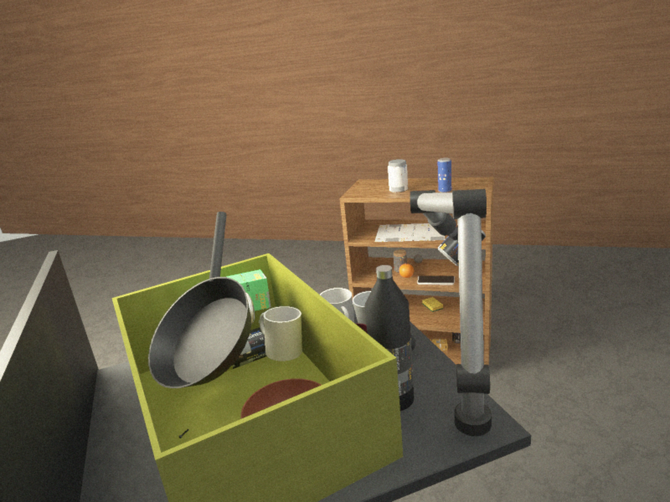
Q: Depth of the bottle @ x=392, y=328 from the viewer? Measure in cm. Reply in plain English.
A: I'd say 96.7 centimeters.
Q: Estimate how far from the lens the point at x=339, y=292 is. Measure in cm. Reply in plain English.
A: That's 141.5 centimeters.
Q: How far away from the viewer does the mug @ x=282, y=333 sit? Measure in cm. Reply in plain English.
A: It's roughly 114.7 centimeters from the lens.
